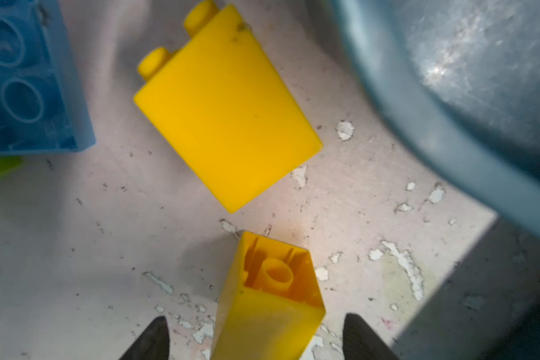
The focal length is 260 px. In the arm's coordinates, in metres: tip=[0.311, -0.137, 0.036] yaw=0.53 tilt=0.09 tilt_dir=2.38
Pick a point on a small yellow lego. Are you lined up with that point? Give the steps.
Small yellow lego: pixel (267, 305)
Going straight down, the gripper lands at: (253, 326)
Error right in the image ≈ 0.005 m
Error up in the image ≈ 0.010 m
Image right, in the arm's axes = (cos(yaw), sin(yaw)) = (cos(0.53), sin(0.53)) = (0.863, 0.506)
Image up, in the arm's axes = (-sin(yaw), cos(yaw)) = (-0.506, 0.863)
Move = error right × image right + error up × image up = 0.005 × (0.863, 0.506) + 0.010 × (-0.506, 0.863) = (-0.001, 0.011) m
Goal = tip + move = (0.311, -0.137) + (-0.001, 0.011) = (0.310, -0.126) m
Length of the move = √((-0.001)² + 0.011²) = 0.011 m
Lined up (within 0.02 m)? 0.011 < 0.02, so yes
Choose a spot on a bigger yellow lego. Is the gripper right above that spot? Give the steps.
Bigger yellow lego: pixel (227, 109)
Going straight down, the gripper lands at: (253, 326)
Error right in the image ≈ -0.007 m
Error up in the image ≈ 0.071 m
Image right, in the arm's axes = (cos(yaw), sin(yaw)) = (cos(0.53), sin(0.53)) = (0.863, 0.506)
Image up, in the arm's axes = (-sin(yaw), cos(yaw)) = (-0.506, 0.863)
Move = error right × image right + error up × image up = -0.007 × (0.863, 0.506) + 0.071 × (-0.506, 0.863) = (-0.042, 0.058) m
Goal = tip + move = (0.311, -0.137) + (-0.042, 0.058) = (0.269, -0.079) m
Length of the move = √((-0.042)² + 0.058²) = 0.072 m
Lined up (within 0.02 m)? 0.072 ≥ 0.02, so no
